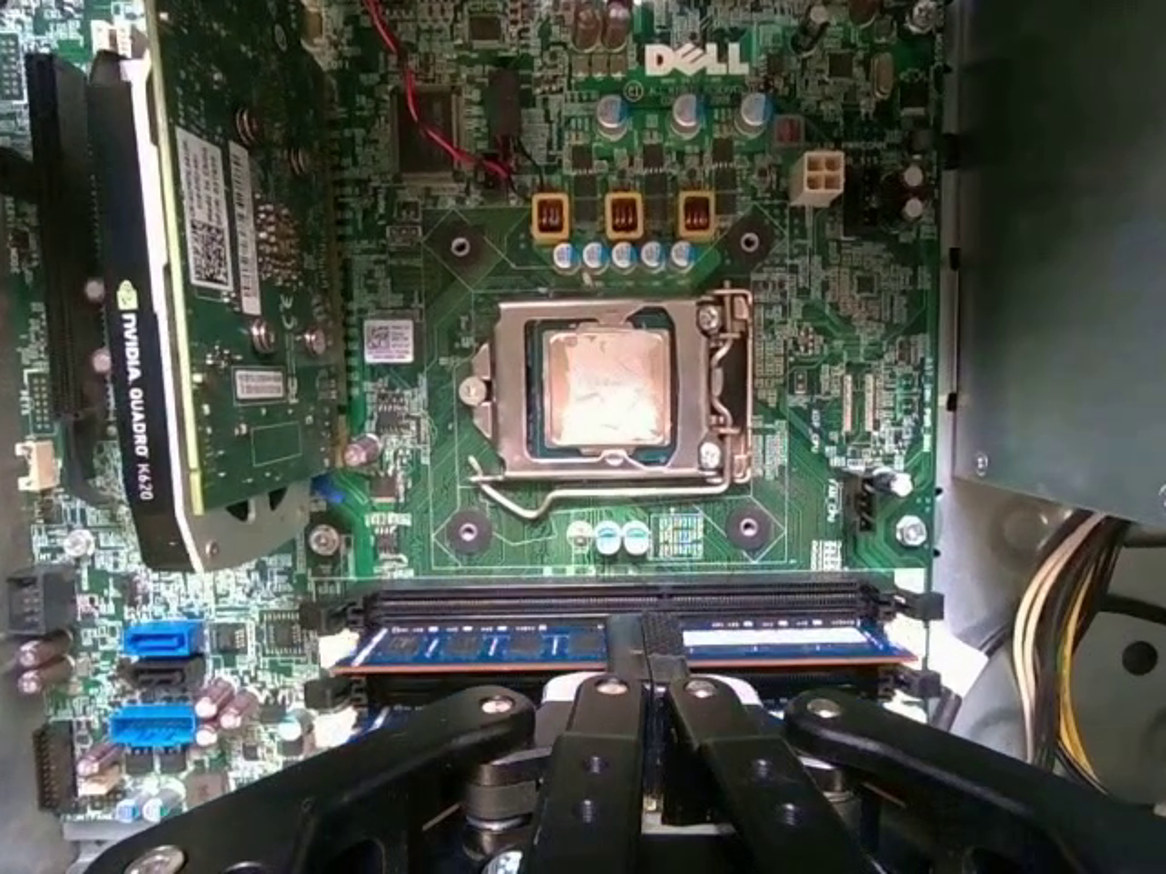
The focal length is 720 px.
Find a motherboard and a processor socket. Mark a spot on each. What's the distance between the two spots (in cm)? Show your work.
Motherboard: at (532, 295), depth: about 18.6 cm
Processor socket: at (596, 392), depth: about 18.6 cm
Gap across the image: about 3.0 cm
Depth gap = 18.6 - 18.6 = 0.0 cm
Distance = sqrt(gap across the image^2 + depth gap^2) = sqrt(3.0^2 + 0.0^2) = 3.0 cm
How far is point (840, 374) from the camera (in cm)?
18.9
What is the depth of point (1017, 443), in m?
0.17
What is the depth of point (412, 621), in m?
0.19
